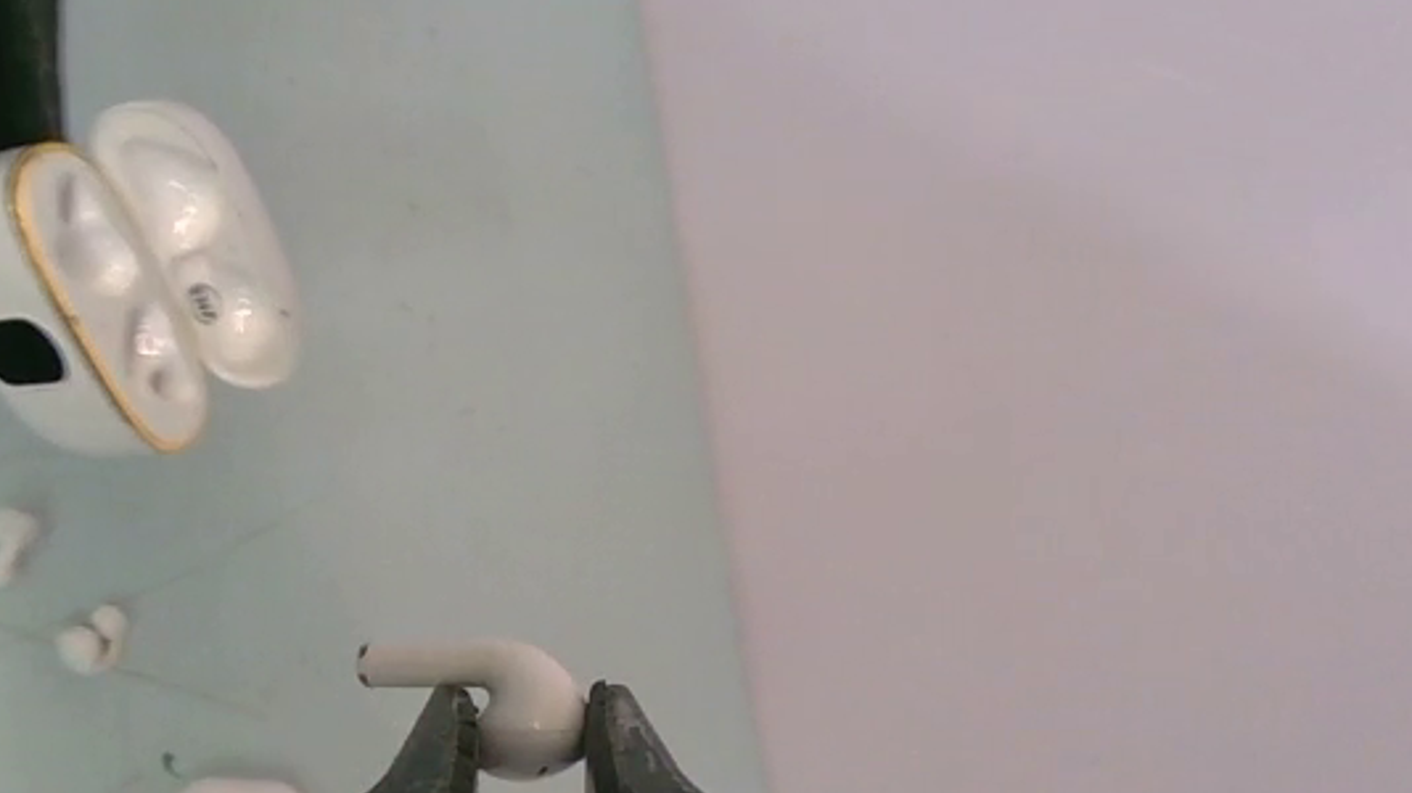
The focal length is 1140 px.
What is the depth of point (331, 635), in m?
0.514
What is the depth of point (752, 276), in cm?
74.2
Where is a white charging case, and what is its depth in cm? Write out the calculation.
Location: (120, 244)
Opposite edges: (68, 145), (185, 445)
Size in pixels = sqrt((185 - 68)^2 + (445 - 145)^2) = 322 px
Physical size: about 5.0 cm
Distance = focal length * physical size / size in pixels = 1140 * 5.0 / 322 = 17.7 cm
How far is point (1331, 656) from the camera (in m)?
0.599
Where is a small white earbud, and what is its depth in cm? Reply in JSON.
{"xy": [11, 532], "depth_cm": 39.0}
